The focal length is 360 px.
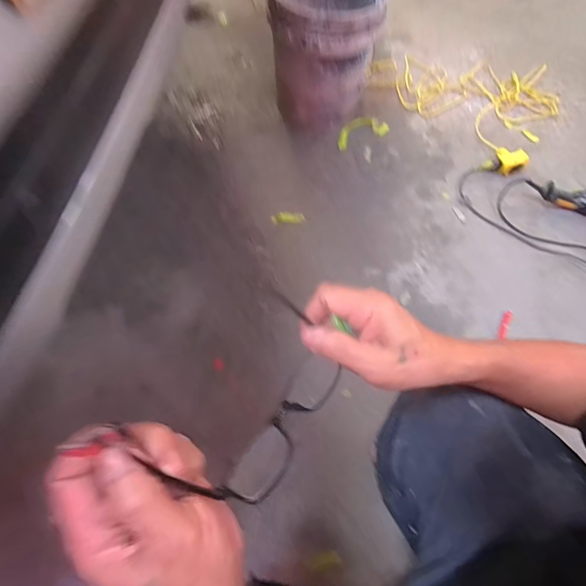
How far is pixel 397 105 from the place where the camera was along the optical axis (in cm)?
108.9

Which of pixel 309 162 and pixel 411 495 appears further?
pixel 309 162

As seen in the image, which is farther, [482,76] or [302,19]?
[482,76]

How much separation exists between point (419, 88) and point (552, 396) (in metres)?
1.12

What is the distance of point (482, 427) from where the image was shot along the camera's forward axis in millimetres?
332

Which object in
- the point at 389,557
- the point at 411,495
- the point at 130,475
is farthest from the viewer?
the point at 389,557

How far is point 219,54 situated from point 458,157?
84.5cm

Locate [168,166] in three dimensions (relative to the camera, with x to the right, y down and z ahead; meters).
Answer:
(-0.332, -0.343, 0.955)

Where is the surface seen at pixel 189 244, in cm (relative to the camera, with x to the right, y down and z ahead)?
(-26.3, -12.9, 92.1)

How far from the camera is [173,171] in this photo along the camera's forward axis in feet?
3.13

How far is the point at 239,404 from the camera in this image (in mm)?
756

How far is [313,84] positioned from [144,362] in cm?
78.2

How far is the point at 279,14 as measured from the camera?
2.526 ft

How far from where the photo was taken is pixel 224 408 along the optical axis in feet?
2.43

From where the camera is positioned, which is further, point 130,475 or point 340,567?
point 340,567

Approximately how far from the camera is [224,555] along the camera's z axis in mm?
209

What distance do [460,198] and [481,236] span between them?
13.0 centimetres

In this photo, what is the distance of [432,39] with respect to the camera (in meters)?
1.26

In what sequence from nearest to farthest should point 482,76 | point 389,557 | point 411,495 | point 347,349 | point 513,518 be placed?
point 347,349
point 513,518
point 411,495
point 389,557
point 482,76

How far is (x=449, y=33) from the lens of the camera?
4.187ft

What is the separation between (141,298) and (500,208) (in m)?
0.94

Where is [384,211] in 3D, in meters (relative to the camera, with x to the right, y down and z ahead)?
(0.248, -0.222, 0.937)

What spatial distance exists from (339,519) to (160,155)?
947 mm
